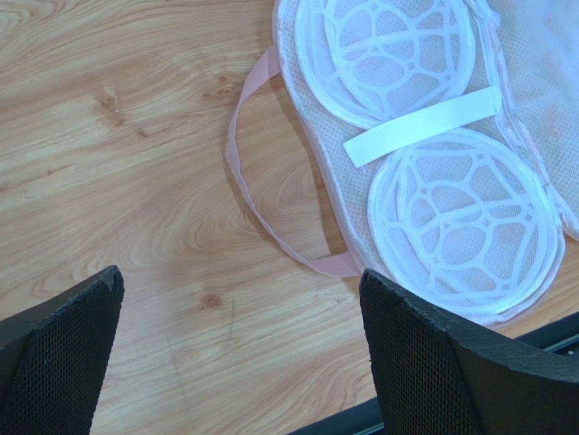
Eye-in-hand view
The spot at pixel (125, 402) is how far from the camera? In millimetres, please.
~308 mm
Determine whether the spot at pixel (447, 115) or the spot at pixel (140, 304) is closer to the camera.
the spot at pixel (140, 304)
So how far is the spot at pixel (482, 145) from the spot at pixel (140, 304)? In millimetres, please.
~304 mm
